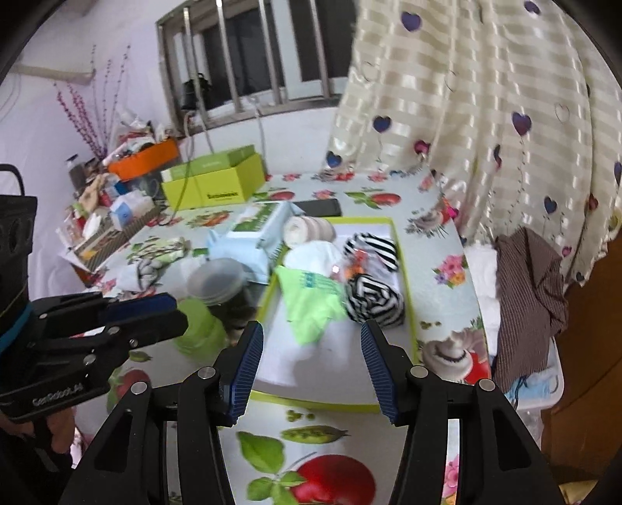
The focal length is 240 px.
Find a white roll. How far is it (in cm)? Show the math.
Pixel: (309, 230)
Endpoints: (305, 216), (310, 241)
Size in pixels = sqrt((310 - 305)^2 + (241 - 216)^2) = 25 px
Actual size: about 3.5 cm
Distance from the camera = focal length * actual size / size in pixels = 240 * 3.5 / 25 = 33.6 cm
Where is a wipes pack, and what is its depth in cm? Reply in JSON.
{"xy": [253, 237], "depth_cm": 30.9}
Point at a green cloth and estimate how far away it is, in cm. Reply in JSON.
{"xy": [311, 299], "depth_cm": 26.4}
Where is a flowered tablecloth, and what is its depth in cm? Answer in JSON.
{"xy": [447, 249], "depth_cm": 30.5}
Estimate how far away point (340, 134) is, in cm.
54.1
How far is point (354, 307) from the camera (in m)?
0.241
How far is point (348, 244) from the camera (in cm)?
32.5
